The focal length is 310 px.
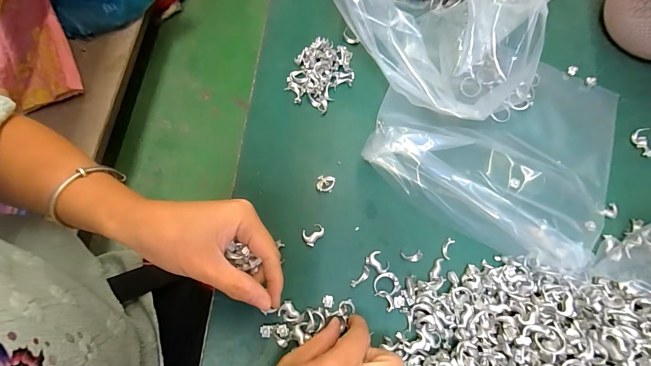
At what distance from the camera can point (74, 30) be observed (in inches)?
35.32

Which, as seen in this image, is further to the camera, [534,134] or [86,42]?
[86,42]

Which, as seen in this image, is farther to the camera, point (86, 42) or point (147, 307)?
point (86, 42)

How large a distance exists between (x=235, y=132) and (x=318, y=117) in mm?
863

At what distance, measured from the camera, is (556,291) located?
0.841 feet

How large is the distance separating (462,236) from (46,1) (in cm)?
115.6

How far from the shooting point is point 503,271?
0.892 feet

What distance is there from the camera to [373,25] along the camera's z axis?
282 millimetres

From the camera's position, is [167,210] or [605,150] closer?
[167,210]

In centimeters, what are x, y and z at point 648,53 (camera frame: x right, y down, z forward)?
(33.1, -13.3, 32.2)

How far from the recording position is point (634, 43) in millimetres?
320

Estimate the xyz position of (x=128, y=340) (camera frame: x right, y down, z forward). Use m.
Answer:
(-0.177, 0.142, 0.282)

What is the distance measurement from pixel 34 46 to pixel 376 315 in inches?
44.91

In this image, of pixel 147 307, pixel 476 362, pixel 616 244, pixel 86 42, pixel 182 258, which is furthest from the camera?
pixel 86 42

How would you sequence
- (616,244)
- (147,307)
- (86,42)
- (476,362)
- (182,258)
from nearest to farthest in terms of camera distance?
(182,258)
(476,362)
(616,244)
(147,307)
(86,42)

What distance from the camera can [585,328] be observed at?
0.237 m

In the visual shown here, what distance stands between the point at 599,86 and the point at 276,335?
40.7 cm

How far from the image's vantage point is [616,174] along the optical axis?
0.993 feet

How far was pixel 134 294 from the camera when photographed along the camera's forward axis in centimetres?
34.8

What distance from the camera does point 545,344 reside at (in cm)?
23.0

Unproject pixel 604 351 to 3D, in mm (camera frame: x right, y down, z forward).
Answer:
(197, 119, 222)

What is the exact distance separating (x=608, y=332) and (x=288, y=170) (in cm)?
27.9

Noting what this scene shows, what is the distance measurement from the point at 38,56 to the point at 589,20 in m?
1.206
